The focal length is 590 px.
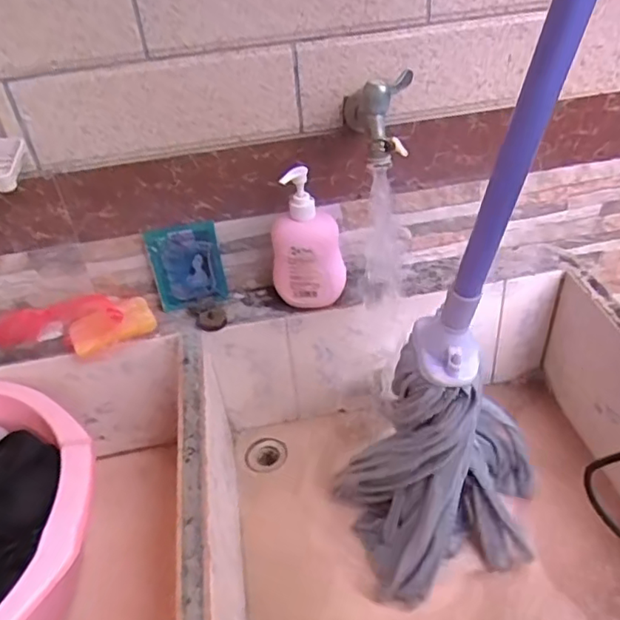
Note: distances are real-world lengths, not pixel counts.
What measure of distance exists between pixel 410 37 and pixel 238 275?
0.368 meters

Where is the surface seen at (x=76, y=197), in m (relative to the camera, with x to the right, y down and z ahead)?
(-0.280, -0.135, 0.702)

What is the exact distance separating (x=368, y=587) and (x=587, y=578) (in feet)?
0.826

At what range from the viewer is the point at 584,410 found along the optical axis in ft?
2.556

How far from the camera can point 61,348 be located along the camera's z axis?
77.2 cm

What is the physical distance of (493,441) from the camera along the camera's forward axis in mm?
782

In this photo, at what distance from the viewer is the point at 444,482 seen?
2.161 ft

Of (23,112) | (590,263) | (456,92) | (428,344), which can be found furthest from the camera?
(590,263)

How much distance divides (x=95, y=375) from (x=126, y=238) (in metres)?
0.191

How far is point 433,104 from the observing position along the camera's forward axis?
703mm

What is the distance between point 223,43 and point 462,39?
26.9 cm

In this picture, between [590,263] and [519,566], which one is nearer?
[519,566]

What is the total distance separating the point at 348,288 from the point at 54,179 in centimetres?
39.3

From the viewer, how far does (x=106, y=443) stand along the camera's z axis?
0.848 metres

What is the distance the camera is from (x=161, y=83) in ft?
2.082

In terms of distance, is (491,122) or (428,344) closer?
(428,344)

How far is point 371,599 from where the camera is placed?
2.209ft

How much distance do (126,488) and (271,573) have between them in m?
0.268

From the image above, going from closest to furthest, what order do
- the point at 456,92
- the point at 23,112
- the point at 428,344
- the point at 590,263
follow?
the point at 428,344, the point at 23,112, the point at 456,92, the point at 590,263

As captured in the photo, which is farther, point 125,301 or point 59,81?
point 125,301

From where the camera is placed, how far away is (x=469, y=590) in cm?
67.9

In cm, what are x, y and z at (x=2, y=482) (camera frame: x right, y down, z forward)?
(-31.7, 17.8, 60.5)

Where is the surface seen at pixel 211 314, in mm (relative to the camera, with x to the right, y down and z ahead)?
(-129, 5, 772)
